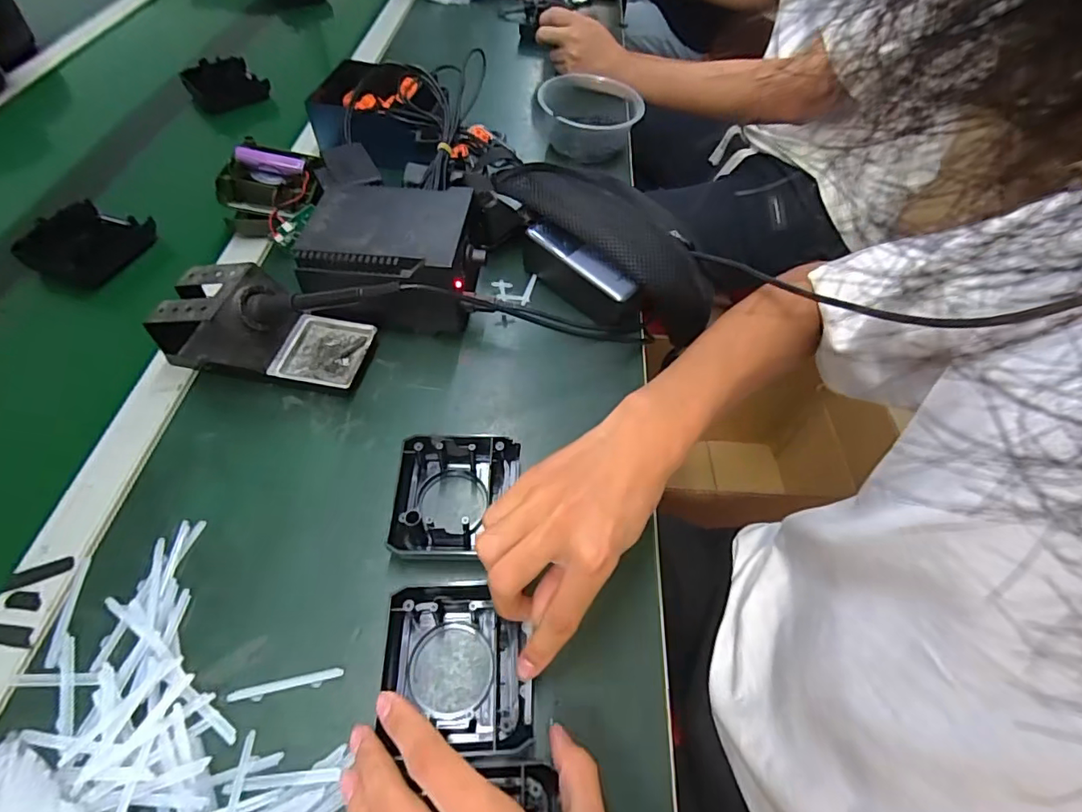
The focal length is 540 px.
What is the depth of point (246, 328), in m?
0.42
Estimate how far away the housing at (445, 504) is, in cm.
39.5
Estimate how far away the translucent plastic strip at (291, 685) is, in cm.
32.7
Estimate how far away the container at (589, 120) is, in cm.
71.5
